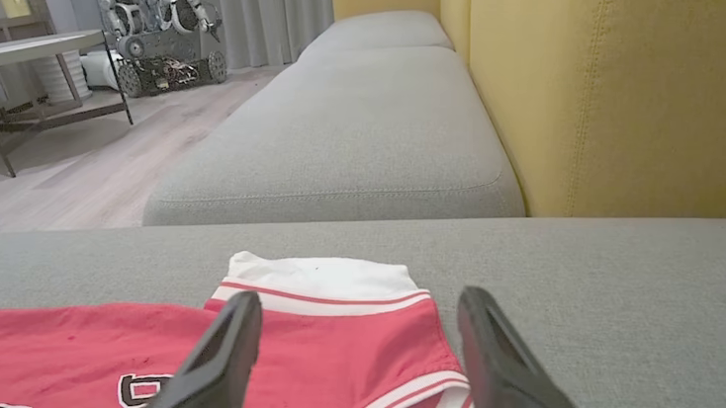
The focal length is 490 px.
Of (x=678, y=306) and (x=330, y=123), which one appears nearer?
(x=678, y=306)

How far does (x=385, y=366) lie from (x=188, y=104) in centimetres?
289.1

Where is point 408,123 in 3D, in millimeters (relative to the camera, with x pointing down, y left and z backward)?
(-129, -73, -822)

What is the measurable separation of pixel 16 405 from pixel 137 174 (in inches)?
67.47

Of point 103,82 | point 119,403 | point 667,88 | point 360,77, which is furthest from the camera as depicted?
point 103,82

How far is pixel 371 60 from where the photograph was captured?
136.4cm

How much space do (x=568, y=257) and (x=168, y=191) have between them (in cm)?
56.2

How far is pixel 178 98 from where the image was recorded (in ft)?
10.125

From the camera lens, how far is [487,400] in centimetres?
8.4

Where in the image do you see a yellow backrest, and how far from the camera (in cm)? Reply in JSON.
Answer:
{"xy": [660, 48], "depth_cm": 50.8}

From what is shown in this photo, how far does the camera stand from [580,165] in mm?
586

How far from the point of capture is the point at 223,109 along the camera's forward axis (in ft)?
8.791

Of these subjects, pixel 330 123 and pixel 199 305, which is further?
pixel 330 123

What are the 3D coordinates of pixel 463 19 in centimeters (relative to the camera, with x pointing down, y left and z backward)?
(-59.3, -32.4, -166.4)

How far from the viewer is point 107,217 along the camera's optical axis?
4.942ft

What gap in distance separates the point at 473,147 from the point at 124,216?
117.6 cm

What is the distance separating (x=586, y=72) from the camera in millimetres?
547

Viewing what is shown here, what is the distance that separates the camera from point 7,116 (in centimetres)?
267.7
